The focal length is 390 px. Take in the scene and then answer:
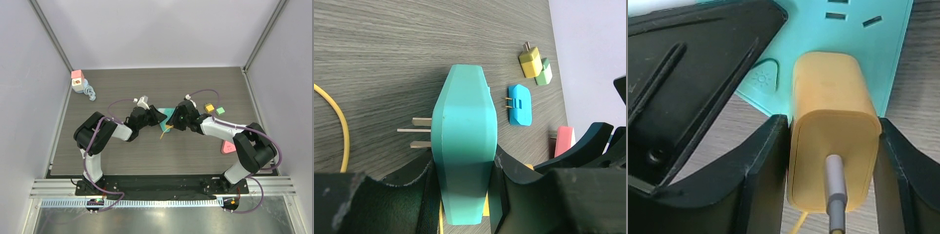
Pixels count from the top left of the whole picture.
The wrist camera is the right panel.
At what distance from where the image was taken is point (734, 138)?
286 millimetres

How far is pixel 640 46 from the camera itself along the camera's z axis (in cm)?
13.8

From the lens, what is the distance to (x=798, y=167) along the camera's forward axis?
0.409 feet

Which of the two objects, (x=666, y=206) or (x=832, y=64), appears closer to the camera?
(x=666, y=206)

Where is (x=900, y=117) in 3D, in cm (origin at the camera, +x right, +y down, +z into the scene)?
(5.8, 0.0, 18.8)

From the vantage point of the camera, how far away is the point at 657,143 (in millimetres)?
157

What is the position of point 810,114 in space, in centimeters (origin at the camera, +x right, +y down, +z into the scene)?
(0.8, -0.1, 11.5)

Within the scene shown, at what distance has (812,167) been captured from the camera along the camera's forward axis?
0.125 metres

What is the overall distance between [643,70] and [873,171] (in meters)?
0.089

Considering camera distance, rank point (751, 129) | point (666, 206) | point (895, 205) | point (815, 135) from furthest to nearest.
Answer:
point (751, 129)
point (815, 135)
point (895, 205)
point (666, 206)

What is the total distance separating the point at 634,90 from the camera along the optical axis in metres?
0.146

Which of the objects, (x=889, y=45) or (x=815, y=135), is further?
(x=889, y=45)

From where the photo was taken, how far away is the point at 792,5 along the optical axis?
13.7cm

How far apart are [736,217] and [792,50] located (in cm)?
8.6

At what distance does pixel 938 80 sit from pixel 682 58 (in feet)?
0.353

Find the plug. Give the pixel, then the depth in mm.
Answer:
(830, 130), 118 mm

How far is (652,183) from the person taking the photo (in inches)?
5.94

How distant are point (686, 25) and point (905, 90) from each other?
0.339 ft
